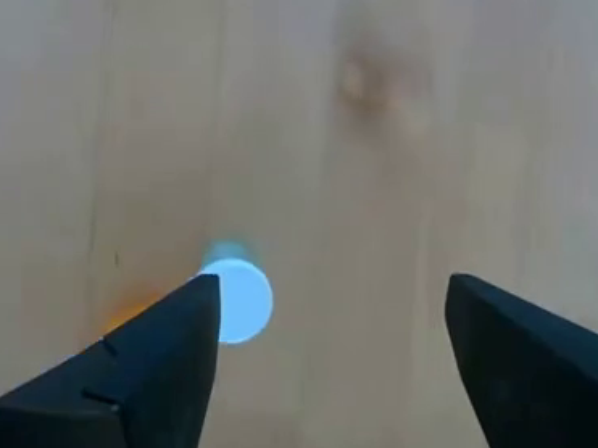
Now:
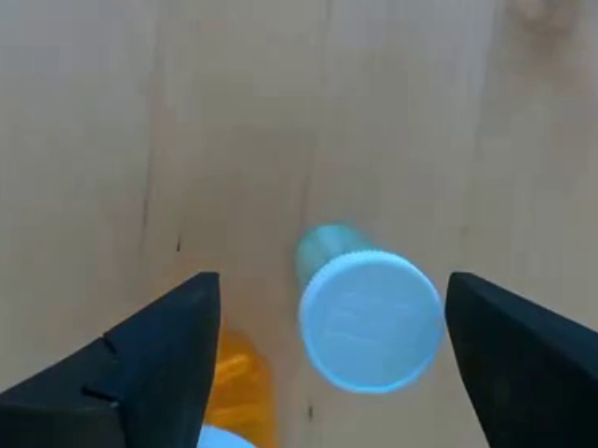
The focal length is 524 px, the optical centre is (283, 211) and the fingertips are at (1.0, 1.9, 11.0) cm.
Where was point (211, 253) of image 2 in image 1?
[139, 266]
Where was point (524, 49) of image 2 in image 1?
[351, 117]
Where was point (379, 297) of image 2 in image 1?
[231, 284]
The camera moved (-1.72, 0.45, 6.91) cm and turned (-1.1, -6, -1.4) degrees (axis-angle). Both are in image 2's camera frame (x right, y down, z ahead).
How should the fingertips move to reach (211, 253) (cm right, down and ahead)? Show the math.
Match in image 1: (139, 266)
Lens distortion: small, but the point shifts too little to triangulate reliably
Depth by eye ≈ 15.6 cm
Right of the camera = (x - centre x) · depth / focal length = (211 - 283) · 15.6 / 524 = -2.1 cm
Down from the camera = (y - centre y) · depth / focal length = (253 - 211) · 15.6 / 524 = 1.3 cm
From the fingertips = (right, down, depth) - fingertips = (-2.1, 1.3, 15.6) - (1.0, 1.9, 11.0) = (-3.1, -0.6, 4.6) cm
Would closing now pinch that exact spot? no
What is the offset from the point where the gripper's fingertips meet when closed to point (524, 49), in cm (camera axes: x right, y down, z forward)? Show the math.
Match in image 1: (351, 117)
Lens distortion: small
With the camera's turn undone = (351, 117) rotated by (1.1, 6, 1.4) degrees = (411, 107)
Parallax in x = 411 - 524 = -113 px
Pixels from centre = 411 - 283 = 128 px
Depth = (focal length · move right - pixels from centre · move ahead) / parallax = (524 · (-1.72) - 128 · 6.91) / (-113) = (-901.28 - 884.48) / (-113) = -1785.76 / (-113) = 15.8 cm
Right of the camera = (x - centre x) · depth / focal length = (524 - 283) · 15.8 / 524 = 7.3 cm
Down from the camera = (y - centre y) · depth / focal length = (49 - 211) · 15.8 / 524 = -4.9 cm
From the fingertips = (right, down, depth) - fingertips = (7.3, -4.9, 15.8) - (1.0, 1.9, 11.0) = (6.3, -6.8, 4.8) cm
Would closing now pinch that exact spot? no
